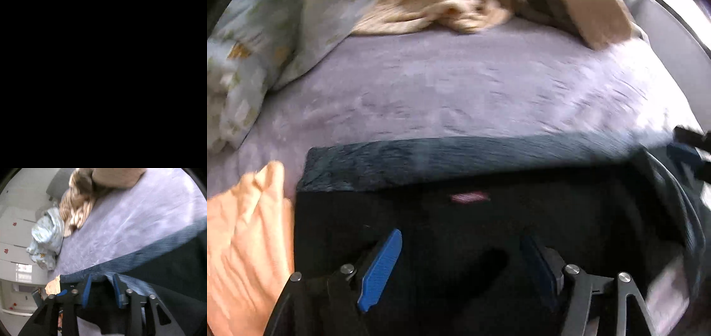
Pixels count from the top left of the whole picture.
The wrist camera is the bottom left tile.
Of the spot at pixel x=72, y=244 and the spot at pixel x=57, y=250, the one farther from the camera is the spot at pixel x=57, y=250.
In camera coordinates, the spot at pixel x=56, y=282 has a depth of 45.2 cm.
For the spot at pixel x=46, y=236 versus the spot at pixel x=126, y=189, closer to the camera is the spot at pixel x=126, y=189.
Looking through the camera, the spot at pixel x=127, y=231 is about 18.1 cm away.
distance from the spot at pixel x=112, y=196 to the spot at pixel x=127, y=231 is roughly 17.6 cm
From the viewpoint of this photo, the spot at pixel x=112, y=196 is 23.8 cm away.
Between the spot at pixel x=57, y=250 and the spot at pixel x=46, y=236, the distance is 14.2 cm.
The straight-line distance between the spot at pixel x=56, y=282 and the spot at pixel x=72, y=244 is 29.2 cm.
